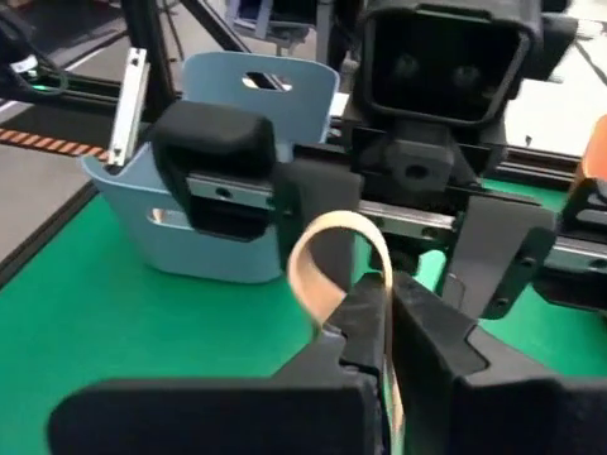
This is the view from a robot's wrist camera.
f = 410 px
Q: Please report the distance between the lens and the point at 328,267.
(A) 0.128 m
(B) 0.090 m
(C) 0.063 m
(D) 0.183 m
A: A
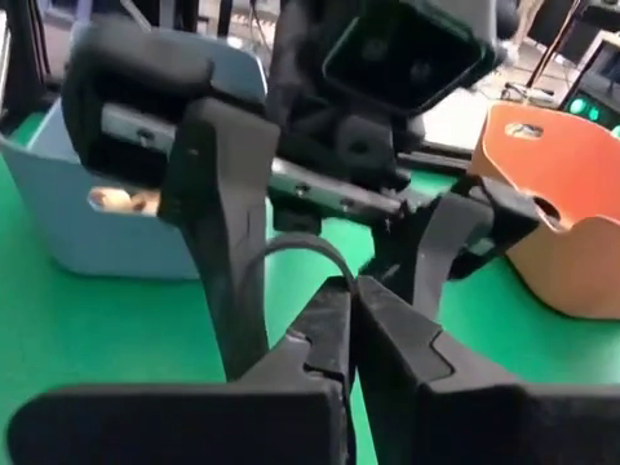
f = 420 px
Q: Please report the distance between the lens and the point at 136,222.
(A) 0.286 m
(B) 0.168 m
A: A
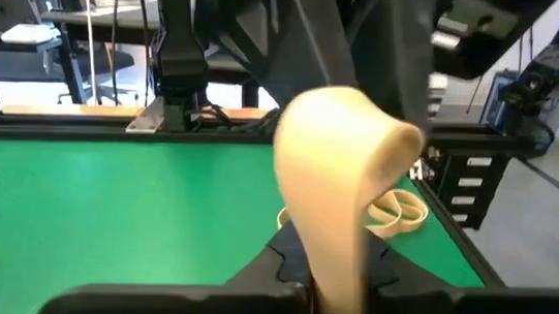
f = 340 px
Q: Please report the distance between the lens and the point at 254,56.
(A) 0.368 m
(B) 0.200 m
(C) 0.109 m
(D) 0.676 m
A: C
